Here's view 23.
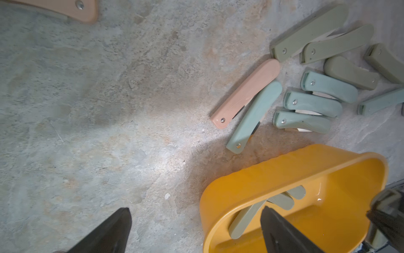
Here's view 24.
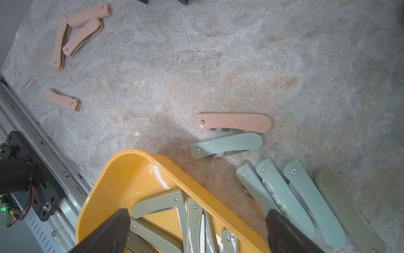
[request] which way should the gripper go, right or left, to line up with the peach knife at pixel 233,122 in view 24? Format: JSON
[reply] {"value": "right"}
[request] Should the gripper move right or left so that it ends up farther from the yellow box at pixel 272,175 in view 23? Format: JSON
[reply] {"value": "left"}
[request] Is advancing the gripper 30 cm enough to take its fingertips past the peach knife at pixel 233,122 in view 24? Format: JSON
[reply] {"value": true}
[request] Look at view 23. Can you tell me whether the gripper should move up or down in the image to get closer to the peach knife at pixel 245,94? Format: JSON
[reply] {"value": "up"}
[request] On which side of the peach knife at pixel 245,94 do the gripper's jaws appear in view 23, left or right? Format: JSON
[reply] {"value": "left"}
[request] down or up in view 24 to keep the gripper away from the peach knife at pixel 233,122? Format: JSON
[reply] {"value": "down"}
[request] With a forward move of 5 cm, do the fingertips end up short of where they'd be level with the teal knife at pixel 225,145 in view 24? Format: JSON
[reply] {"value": true}
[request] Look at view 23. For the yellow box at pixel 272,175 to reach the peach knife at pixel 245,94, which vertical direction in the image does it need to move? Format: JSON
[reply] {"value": "up"}
